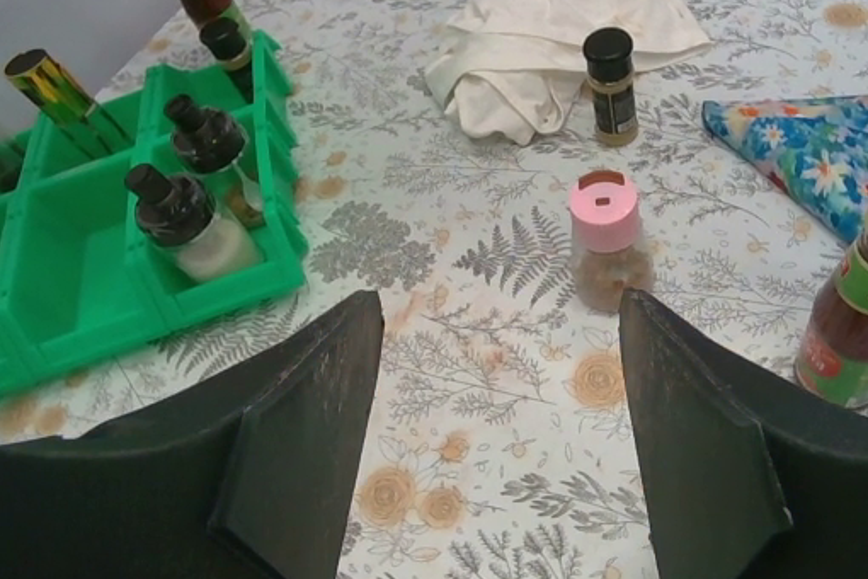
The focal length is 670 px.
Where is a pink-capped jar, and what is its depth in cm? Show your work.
Location: (611, 259)
Endpoints: (572, 243), (644, 239)
Size in pixels = √((644 - 572)² + (243 - 239)²) = 72 px
Physical size ≈ 4.9 cm
Depth = focal length × physical size / size in pixels = 670 × 4.9 / 72 = 45.6 cm
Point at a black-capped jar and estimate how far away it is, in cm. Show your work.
Location: (608, 50)
Endpoints: (592, 88), (632, 85)
Size in pixels = √((632 - 592)² + (88 - 85)²) = 40 px
Physical size ≈ 3.4 cm
Depth = focal length × physical size / size in pixels = 670 × 3.4 / 40 = 57.0 cm
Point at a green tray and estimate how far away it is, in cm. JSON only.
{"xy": [67, 288], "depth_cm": 62.8}
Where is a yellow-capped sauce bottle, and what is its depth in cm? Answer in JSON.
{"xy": [862, 327], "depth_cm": 35.2}
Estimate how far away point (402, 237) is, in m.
0.601
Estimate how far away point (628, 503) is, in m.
0.430
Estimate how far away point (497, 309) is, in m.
0.537
